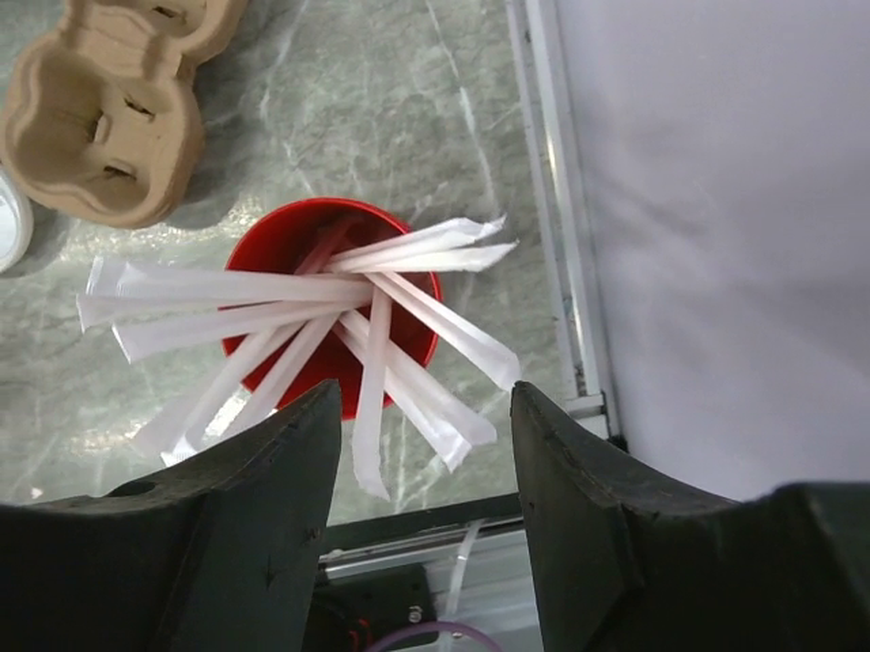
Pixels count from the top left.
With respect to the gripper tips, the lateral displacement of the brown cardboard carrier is 8.9 in to the left.
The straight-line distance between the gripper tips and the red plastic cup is 6.7 in.
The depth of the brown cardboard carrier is 13.8 in.
